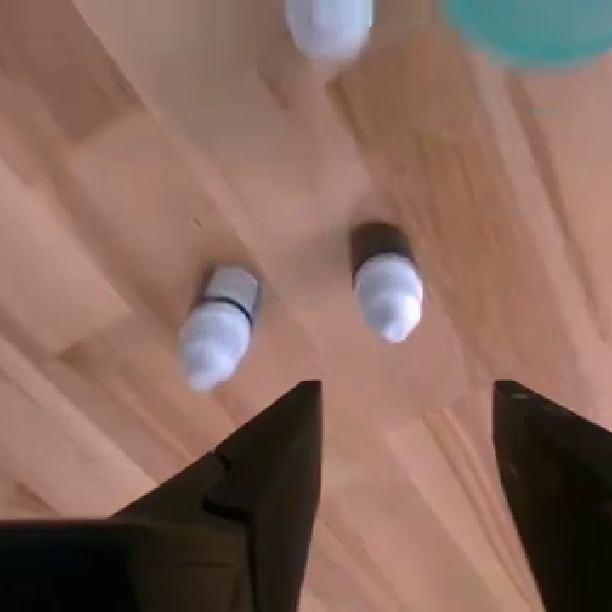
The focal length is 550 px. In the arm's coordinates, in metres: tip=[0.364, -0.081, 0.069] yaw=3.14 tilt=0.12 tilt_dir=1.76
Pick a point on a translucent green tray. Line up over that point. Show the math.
Translucent green tray: pixel (543, 33)
Going straight down, the gripper lands at: (396, 294)
Error right in the image ≈ 0.027 m
Error up in the image ≈ 0.065 m
Image right, in the arm's axes = (cos(yaw), sin(yaw)) = (cos(3.14), sin(3.14)) = (-1.000, 0.002)
Image up, in the arm's axes = (-sin(yaw), cos(yaw)) = (-0.002, -1.000)
Move = error right * image right + error up * image up = 0.027 * (-1.000, 0.002) + 0.065 * (-0.002, -1.000) = (-0.027, -0.065) m
Goal = tip + move = (0.364, -0.081) + (-0.027, -0.065) = (0.337, -0.146) m
Length of the move = sqrt((-0.027)^2 + (-0.065)^2) = 0.070 m
Lined up to begin with (within 0.02 m)? 0.070 >= 0.02, so no
